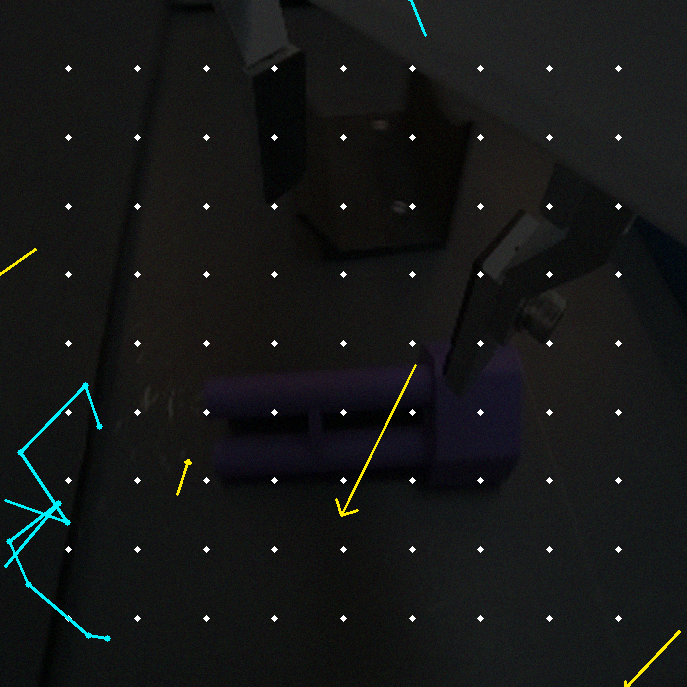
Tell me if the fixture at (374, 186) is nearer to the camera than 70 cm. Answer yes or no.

yes

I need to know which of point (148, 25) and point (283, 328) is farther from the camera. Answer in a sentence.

It would be point (148, 25).

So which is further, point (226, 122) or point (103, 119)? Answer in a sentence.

My answer is point (226, 122).

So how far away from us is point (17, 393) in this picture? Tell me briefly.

Roughly 20.4 cm.

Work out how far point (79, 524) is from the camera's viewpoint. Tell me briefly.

Estimated at 21.0 cm.

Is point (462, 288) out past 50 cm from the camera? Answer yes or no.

no

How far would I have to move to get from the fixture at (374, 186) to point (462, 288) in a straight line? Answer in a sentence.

I'd say 8.9 cm.

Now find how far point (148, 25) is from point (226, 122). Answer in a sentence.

They're about 13.3 cm apart.

